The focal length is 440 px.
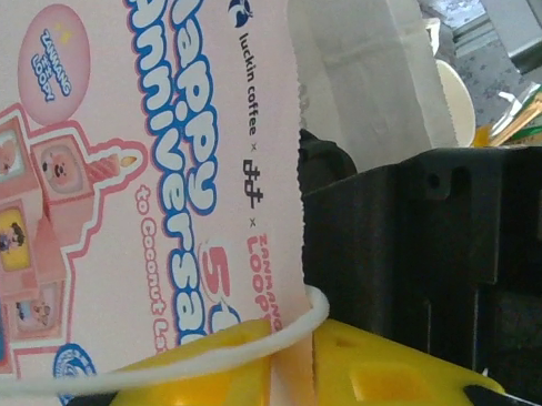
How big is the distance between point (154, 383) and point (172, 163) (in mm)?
59

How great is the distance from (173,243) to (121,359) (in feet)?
0.153

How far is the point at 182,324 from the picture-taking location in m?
0.113

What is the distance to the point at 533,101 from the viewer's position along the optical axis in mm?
509

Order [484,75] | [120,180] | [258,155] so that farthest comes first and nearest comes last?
[484,75]
[120,180]
[258,155]

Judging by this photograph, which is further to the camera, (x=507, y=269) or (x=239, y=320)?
(x=239, y=320)

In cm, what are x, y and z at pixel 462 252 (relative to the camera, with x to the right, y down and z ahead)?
(3.4, 0.9, 7.7)

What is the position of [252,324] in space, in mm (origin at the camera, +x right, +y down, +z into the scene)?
(-4, 24, 87)

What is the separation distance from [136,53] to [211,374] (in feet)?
0.279

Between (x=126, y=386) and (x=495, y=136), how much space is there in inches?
23.08

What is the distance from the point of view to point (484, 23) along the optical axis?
816mm

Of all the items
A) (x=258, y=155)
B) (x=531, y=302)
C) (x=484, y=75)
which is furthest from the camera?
(x=484, y=75)

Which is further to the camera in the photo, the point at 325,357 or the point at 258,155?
the point at 258,155

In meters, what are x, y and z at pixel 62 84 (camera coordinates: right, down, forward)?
(-0.068, -0.039, 0.142)

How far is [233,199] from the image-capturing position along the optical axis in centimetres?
9.9

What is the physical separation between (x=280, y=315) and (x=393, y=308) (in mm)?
23

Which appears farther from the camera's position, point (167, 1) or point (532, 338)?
point (167, 1)

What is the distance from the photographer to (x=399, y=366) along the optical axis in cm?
7.0

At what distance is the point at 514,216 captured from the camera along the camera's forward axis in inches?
3.00

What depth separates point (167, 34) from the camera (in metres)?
0.108

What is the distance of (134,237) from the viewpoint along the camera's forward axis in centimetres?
12.4

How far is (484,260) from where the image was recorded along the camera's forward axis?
0.245 ft
